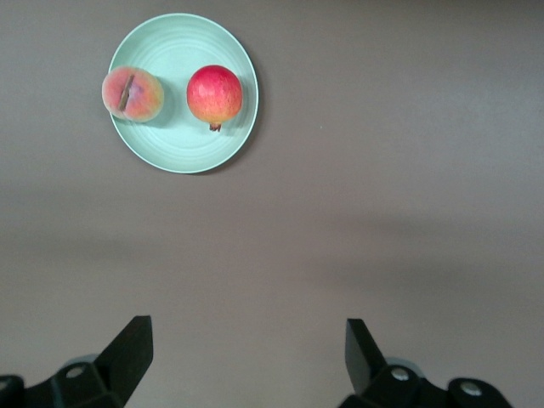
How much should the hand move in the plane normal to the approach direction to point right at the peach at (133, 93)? 18.0 cm to the left and 17.9 cm up.
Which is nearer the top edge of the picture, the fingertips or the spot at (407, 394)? The fingertips.
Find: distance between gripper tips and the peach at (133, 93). Approximately 40.0 cm.
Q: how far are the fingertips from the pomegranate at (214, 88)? Approximately 35.3 cm.
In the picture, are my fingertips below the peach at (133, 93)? Yes.
